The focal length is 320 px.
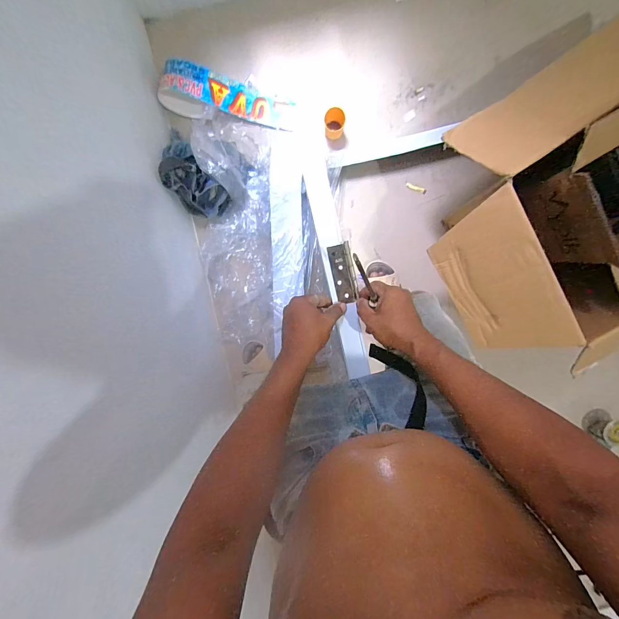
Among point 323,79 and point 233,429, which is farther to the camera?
point 323,79

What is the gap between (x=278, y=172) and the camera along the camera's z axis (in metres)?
0.979

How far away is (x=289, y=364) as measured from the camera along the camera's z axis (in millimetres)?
414

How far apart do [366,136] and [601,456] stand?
989 millimetres

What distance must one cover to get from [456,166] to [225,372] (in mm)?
1000

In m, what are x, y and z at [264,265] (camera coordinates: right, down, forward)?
(-0.150, -0.145, 1.075)

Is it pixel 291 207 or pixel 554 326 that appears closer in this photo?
pixel 554 326

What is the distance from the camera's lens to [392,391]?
19.40 inches

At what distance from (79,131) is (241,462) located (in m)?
0.646

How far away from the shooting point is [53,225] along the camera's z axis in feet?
1.625

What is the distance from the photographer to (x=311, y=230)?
1.026 metres

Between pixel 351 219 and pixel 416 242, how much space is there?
23.4 centimetres

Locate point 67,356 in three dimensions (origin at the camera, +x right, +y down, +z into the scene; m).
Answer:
(-0.366, 0.071, 0.490)

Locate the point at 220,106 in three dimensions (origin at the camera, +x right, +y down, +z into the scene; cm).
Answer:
(-26.6, -60.8, 96.8)

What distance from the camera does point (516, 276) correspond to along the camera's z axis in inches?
27.17

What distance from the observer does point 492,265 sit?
709 millimetres

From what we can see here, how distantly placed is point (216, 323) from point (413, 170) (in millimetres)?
816

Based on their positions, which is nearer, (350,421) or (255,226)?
(350,421)

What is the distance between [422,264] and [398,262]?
0.252 feet

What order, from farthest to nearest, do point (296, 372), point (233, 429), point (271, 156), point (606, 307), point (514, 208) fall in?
point (271, 156), point (606, 307), point (514, 208), point (296, 372), point (233, 429)

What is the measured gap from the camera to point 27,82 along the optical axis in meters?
0.492

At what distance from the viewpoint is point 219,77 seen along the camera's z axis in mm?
948

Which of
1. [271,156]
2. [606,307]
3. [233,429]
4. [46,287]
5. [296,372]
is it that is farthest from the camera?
[271,156]
